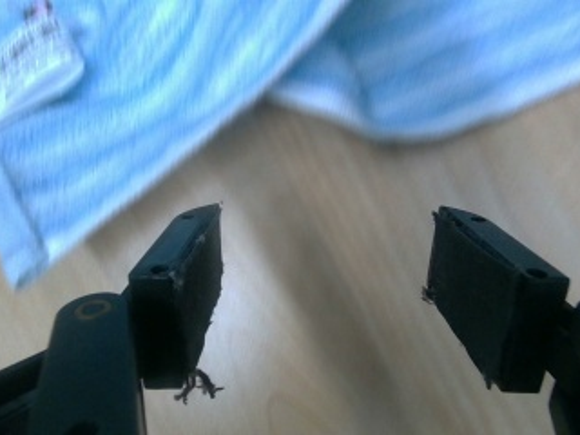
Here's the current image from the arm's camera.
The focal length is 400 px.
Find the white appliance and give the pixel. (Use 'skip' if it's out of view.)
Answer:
skip
Tell me how far into the scene the point at x=60, y=35 sits, measured from the camera. I need it in centimeters.
Answer:
about 14.2 centimetres
Give a pixel on the towel, and its distance along the optical axis in centimeters. (Use 'skip' if it's out of view.)
Answer:
x=178, y=82, 14.3 centimetres
Give me the depth of the cloth located at x=412, y=100. I need it in centimeters. (Use 'skip' if it's out of view.)
Answer:
about 14.6 centimetres
